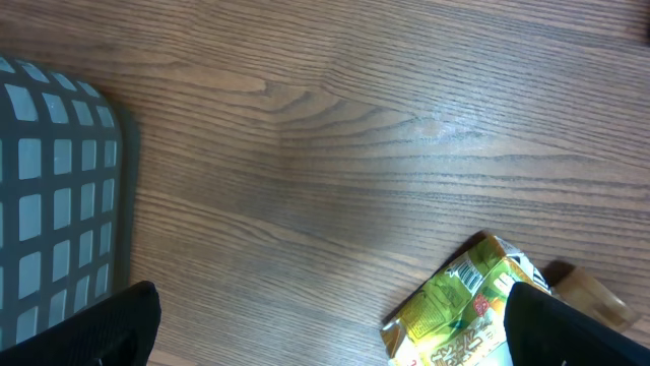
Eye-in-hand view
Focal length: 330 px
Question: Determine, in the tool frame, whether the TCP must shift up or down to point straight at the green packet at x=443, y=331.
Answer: Down.

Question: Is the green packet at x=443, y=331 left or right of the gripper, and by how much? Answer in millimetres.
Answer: Right by 92 millimetres.

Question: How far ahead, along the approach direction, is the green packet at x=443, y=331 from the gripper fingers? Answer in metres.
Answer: 0.11 metres.

